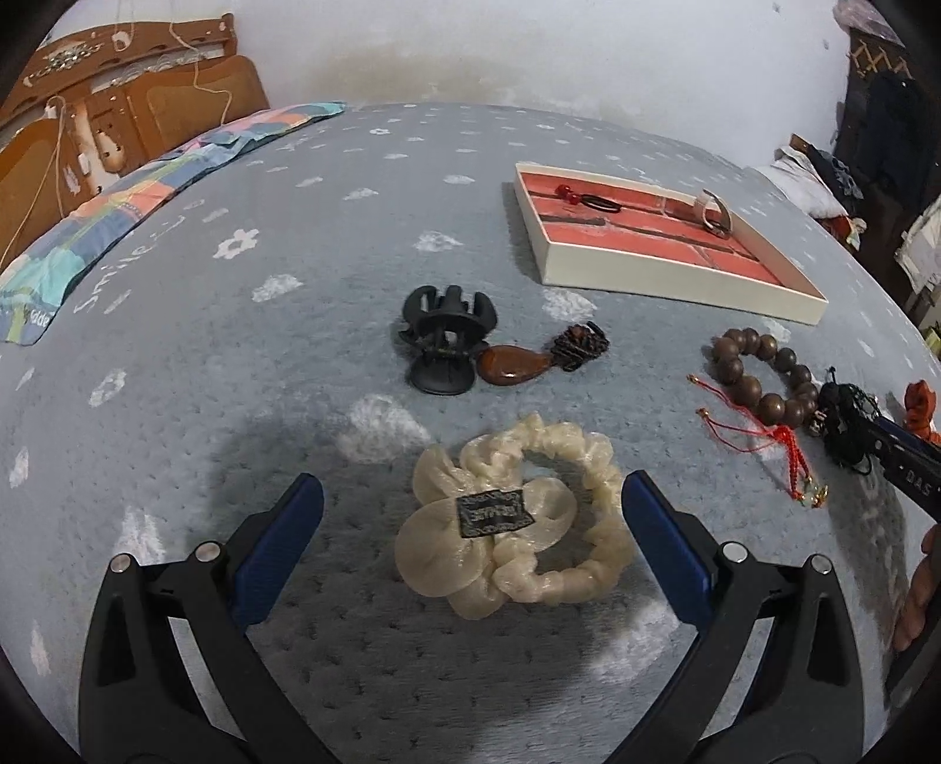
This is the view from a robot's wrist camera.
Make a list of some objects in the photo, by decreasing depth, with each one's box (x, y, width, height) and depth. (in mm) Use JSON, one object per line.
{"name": "black hair tie", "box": [580, 194, 42, 19], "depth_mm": 386}
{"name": "shallow white box", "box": [515, 163, 312, 162], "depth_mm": 245}
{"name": "black hair claw clip", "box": [400, 285, 98, 111], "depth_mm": 169}
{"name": "cream fabric scrunchie", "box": [395, 413, 241, 206], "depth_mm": 102}

